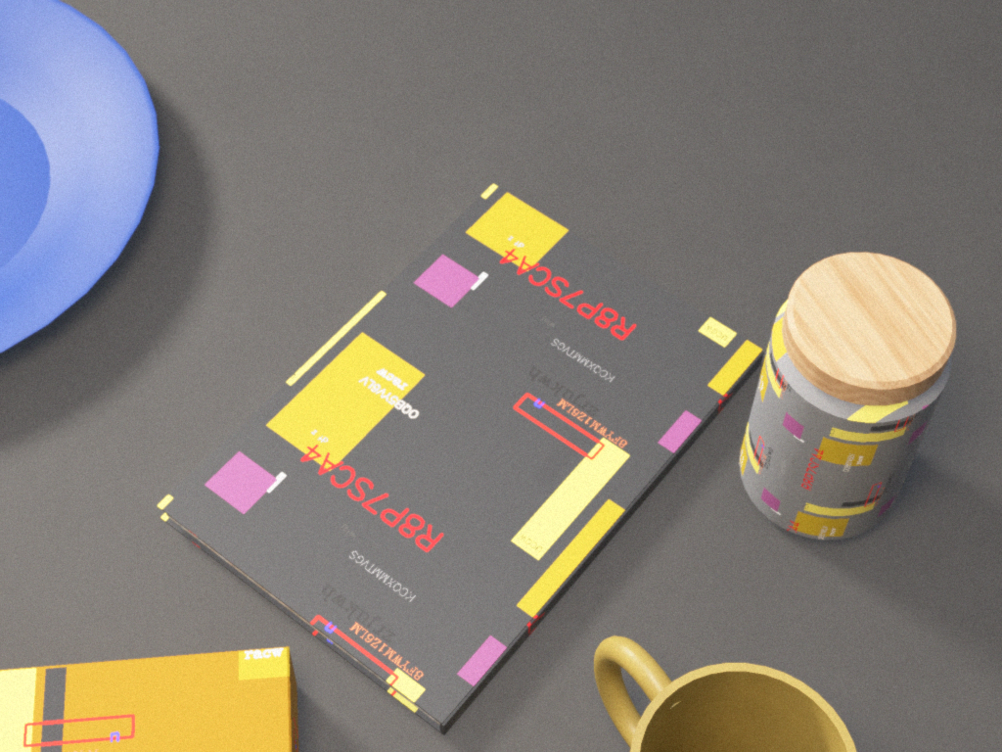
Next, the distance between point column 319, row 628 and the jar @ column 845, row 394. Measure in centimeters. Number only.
22.3
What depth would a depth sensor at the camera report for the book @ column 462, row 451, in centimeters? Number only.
69.5
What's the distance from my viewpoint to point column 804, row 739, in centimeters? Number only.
57.3
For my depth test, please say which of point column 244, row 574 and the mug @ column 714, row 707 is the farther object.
point column 244, row 574
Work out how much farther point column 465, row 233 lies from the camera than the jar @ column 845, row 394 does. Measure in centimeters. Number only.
16.2
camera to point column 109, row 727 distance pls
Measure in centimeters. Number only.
59.7
